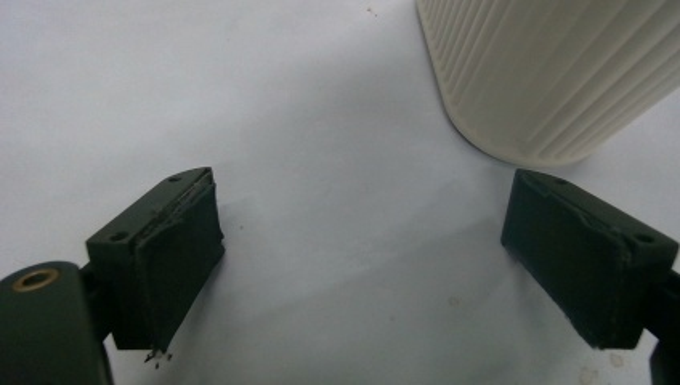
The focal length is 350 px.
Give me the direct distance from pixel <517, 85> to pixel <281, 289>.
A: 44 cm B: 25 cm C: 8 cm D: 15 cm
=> C: 8 cm
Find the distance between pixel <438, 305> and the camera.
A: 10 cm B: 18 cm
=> A: 10 cm
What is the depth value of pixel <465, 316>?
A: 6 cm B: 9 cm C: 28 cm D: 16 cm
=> B: 9 cm
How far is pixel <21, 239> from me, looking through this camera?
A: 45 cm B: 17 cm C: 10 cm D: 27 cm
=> C: 10 cm
